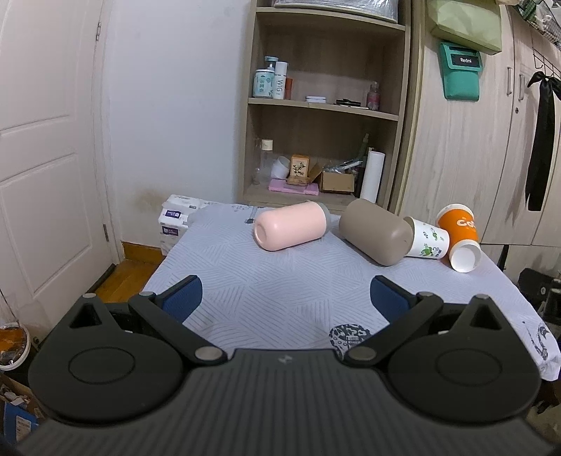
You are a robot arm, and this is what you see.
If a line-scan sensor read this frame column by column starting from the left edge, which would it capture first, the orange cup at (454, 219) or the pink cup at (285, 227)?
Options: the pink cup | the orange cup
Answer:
the pink cup
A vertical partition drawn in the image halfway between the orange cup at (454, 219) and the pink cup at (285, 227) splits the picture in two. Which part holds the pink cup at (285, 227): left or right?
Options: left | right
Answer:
left
